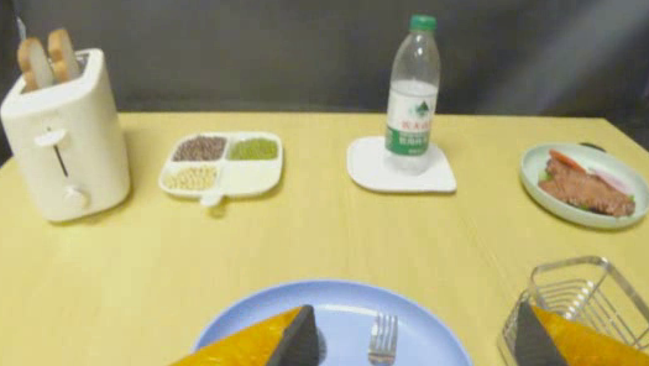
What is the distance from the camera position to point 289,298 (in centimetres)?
33.3

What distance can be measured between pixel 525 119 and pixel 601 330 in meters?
0.579

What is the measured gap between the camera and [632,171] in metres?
0.493

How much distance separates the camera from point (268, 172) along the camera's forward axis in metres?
0.521

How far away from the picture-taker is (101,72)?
42.0 centimetres

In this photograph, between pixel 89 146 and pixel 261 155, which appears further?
pixel 261 155

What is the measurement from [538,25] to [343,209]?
0.602m

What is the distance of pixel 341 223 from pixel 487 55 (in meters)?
0.533

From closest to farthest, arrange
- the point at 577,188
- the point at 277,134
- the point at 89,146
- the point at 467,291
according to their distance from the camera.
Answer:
the point at 467,291 < the point at 89,146 < the point at 577,188 < the point at 277,134

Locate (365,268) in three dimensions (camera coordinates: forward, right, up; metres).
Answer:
(0.395, 0.038, -0.098)

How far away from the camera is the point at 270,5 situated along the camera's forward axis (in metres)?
0.683

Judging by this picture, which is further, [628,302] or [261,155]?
[261,155]

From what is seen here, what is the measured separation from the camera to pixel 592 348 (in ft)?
0.307

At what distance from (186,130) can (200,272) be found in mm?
357

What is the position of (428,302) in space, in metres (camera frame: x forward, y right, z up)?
(0.349, 0.090, -0.127)

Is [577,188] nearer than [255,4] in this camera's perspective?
Yes

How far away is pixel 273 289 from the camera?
0.329 metres

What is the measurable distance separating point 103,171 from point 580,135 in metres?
0.805

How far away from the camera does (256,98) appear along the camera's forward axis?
79.7 cm

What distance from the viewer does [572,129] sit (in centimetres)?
70.1

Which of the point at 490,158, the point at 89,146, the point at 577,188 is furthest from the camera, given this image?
the point at 490,158

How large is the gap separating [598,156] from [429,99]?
32.3 cm

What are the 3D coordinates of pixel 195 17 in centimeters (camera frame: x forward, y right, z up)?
(69.6, -26.5, 34.9)
